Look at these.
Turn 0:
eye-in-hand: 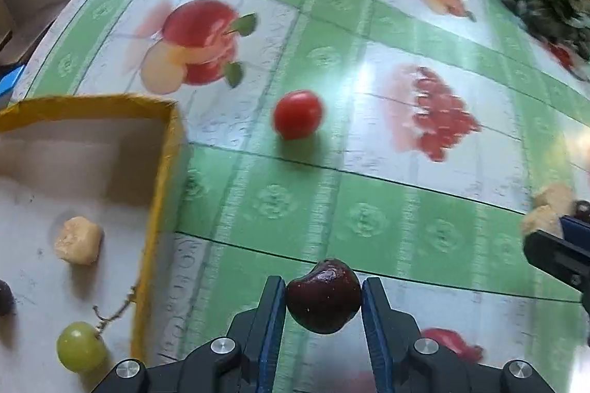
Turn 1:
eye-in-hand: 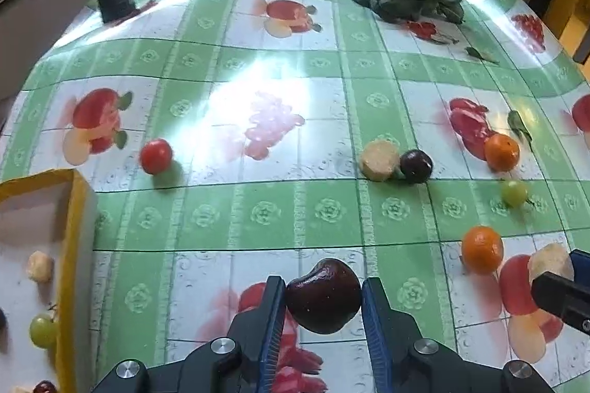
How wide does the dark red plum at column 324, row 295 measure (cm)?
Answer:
2.8 centimetres.
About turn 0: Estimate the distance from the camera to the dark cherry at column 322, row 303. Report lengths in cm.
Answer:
10.9 centimetres.
